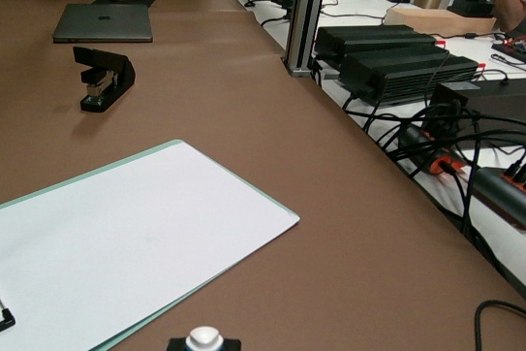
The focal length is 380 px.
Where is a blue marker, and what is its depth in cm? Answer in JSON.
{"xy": [203, 342], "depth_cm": 14.4}
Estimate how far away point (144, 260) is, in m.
0.351
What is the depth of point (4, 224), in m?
0.374
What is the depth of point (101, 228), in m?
0.380
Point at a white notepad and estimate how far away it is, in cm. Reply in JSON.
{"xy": [85, 257], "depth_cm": 34.9}
